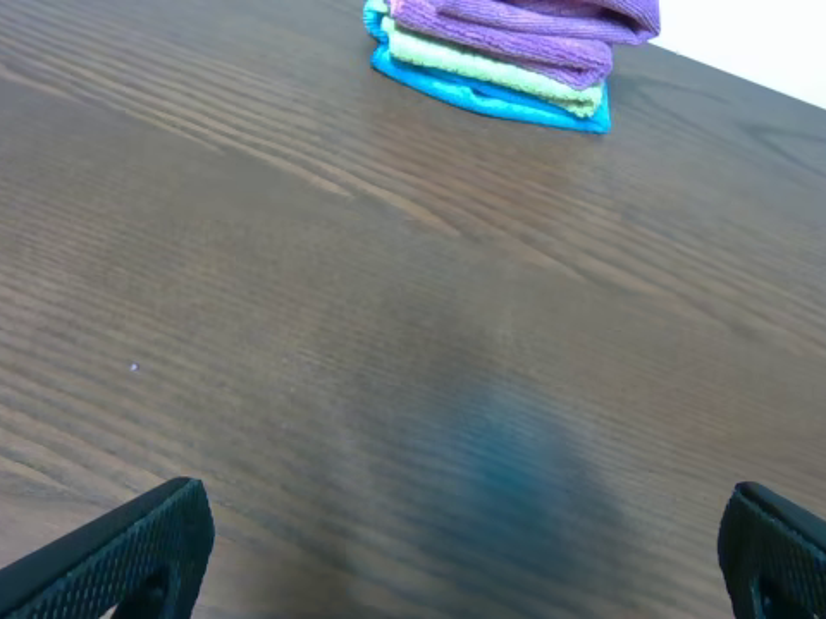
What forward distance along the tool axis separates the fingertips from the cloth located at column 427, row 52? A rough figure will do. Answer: About 33 centimetres
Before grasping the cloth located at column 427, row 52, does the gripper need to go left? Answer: Yes
